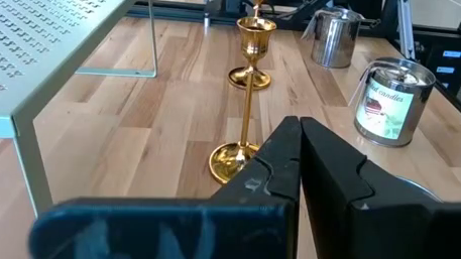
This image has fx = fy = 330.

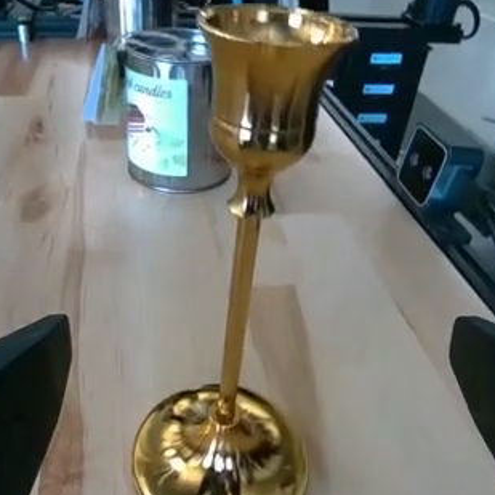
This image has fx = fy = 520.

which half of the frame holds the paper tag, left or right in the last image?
left

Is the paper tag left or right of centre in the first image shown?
right

